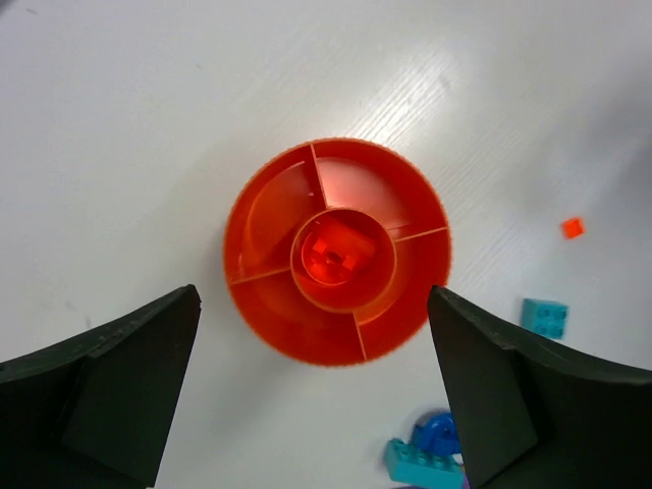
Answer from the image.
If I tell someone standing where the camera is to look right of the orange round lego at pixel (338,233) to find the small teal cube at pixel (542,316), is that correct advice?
yes

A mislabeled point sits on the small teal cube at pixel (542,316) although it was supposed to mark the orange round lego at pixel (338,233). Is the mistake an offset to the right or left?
right

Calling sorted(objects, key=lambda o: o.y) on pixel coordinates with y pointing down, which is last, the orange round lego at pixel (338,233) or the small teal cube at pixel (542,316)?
the small teal cube

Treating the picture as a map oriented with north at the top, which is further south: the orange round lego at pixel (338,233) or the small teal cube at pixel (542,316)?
the small teal cube

